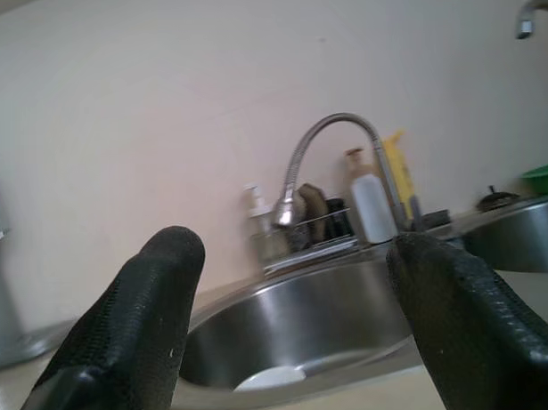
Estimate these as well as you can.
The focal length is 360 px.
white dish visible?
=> Yes
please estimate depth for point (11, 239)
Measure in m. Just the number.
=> 0.833
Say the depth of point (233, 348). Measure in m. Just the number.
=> 0.581
